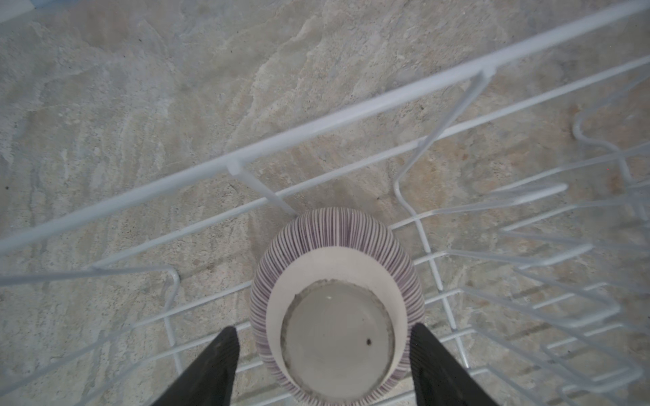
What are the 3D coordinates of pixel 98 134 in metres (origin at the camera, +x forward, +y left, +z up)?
(0.195, 0.190, 0.059)

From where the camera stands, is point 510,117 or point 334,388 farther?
point 510,117

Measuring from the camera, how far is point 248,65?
0.19m

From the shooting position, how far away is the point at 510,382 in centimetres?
17.4

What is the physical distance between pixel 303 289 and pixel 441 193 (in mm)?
139

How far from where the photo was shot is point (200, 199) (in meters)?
0.19

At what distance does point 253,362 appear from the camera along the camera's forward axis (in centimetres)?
18.2

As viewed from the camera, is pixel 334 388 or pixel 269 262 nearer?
pixel 334 388

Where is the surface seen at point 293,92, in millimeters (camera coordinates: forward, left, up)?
(190, 22, 90)

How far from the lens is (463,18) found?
187 millimetres

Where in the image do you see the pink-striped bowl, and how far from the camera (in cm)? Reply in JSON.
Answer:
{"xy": [334, 239], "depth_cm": 11.6}

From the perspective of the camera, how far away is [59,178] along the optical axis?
0.20 meters

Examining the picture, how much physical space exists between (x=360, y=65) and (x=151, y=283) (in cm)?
24.1

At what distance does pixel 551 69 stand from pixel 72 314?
435 mm

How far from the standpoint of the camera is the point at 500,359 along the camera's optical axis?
175 mm

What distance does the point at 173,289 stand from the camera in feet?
0.61

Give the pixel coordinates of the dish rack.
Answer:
[351, 120]

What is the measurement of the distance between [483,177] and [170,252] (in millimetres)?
260

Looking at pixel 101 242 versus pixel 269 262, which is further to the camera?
pixel 101 242
